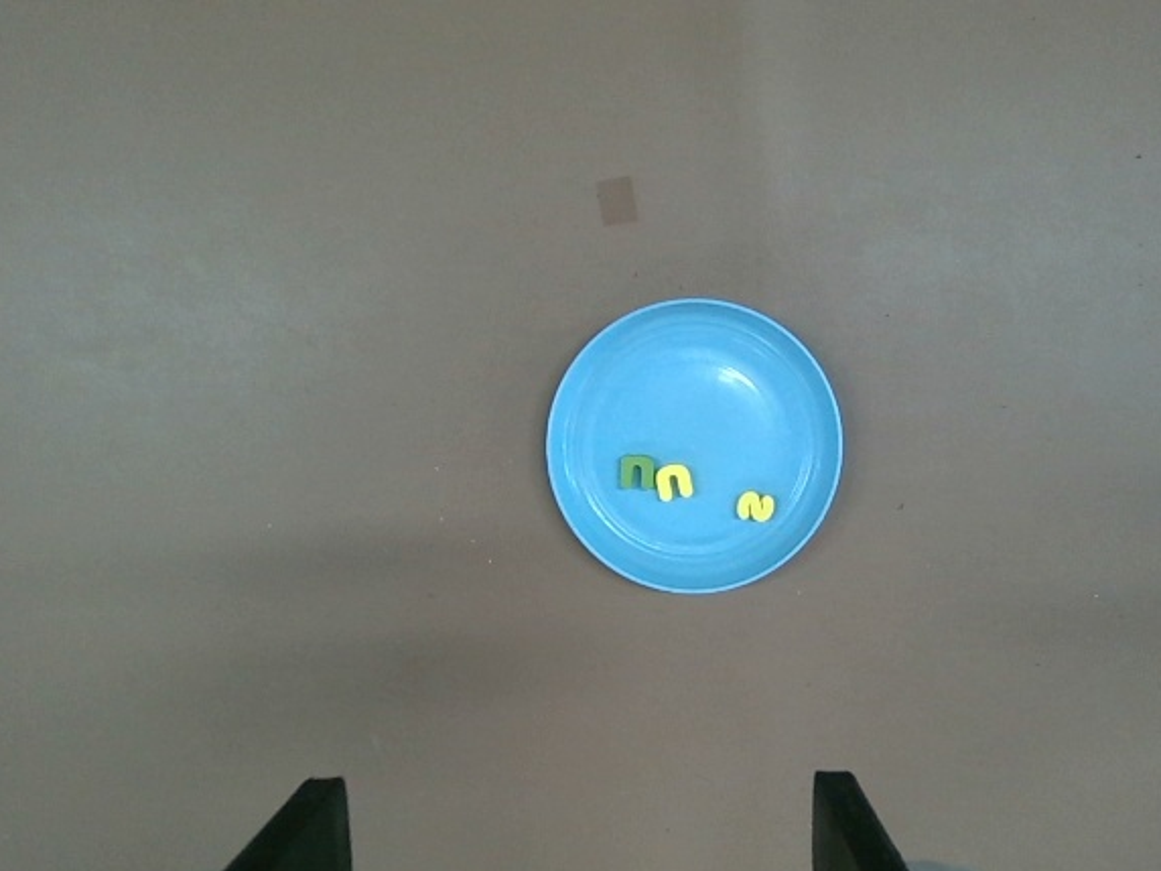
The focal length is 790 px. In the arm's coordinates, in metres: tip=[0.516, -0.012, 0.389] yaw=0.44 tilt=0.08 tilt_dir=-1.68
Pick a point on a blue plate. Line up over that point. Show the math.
Blue plate: at (699, 384)
Going straight down, the gripper lands at: (644, 498)
Gap right in the image ≈ 0.039 m
Gap up in the image ≈ 0.078 m
Image right, in the arm's axes = (cos(yaw), sin(yaw)) = (cos(0.44), sin(0.44)) = (0.905, 0.426)
Image up, in the arm's axes = (-sin(yaw), cos(yaw)) = (-0.426, 0.905)
Move = gap right × image right + gap up × image up = 0.039 × (0.905, 0.426) + 0.078 × (-0.426, 0.905) = (0.002, 0.087) m
New position = tip + move = (0.516, -0.012) + (0.002, 0.087) = (0.518, 0.075) m
Distance to move = √(0.002² + 0.087²) = 0.087 m
Already lined up (within 0.02 m)? 0.087 ≥ 0.02, so no
